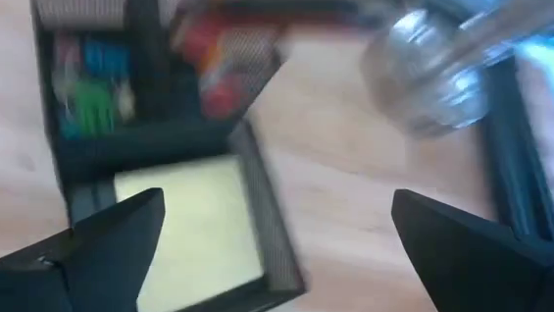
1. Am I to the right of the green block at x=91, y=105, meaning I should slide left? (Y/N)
Y
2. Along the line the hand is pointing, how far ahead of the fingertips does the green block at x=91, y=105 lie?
It's 75 mm.
